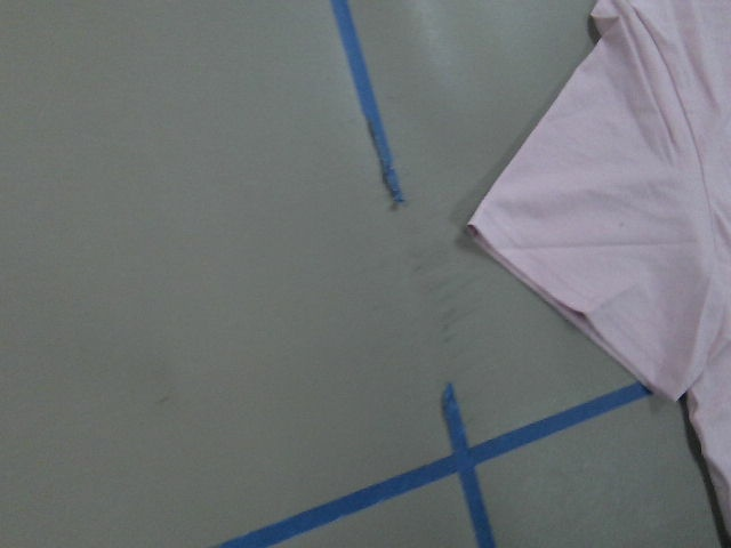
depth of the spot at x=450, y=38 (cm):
29.7
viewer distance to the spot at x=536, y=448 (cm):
28.4
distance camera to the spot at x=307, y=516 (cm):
25.5
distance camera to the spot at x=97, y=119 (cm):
25.2
